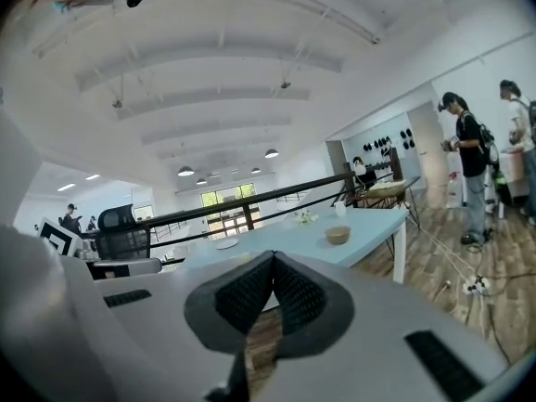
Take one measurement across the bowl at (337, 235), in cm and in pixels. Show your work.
True span ≈ 10.1 cm
Edge pixels: (325, 235), (350, 235)
Span in the image = 350 − 325 = 25 px
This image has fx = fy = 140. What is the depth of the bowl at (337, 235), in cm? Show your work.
Distance = focal length × true span ÷ span in the image = 140 × 10.1 ÷ 25 = 56.6 cm
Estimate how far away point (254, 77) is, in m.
2.915
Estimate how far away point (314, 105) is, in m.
4.023
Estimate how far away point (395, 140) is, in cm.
352.3
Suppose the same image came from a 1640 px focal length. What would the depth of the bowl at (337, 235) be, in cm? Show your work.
Distance = focal length × true span ÷ span in the image = 1640 × 10.1 ÷ 25 = 662.6 cm
